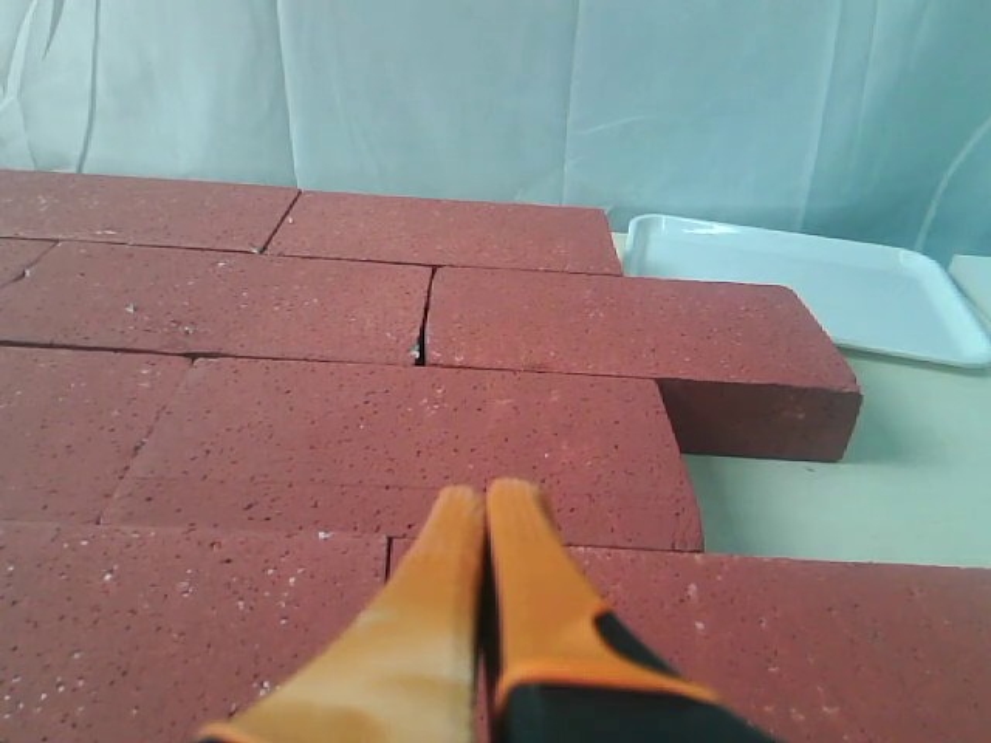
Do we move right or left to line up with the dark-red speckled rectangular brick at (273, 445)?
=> left
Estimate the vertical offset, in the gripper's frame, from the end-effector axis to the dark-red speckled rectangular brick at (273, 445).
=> 0.089 metres down
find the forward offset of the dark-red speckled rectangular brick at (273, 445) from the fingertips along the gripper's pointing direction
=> 0.198 metres
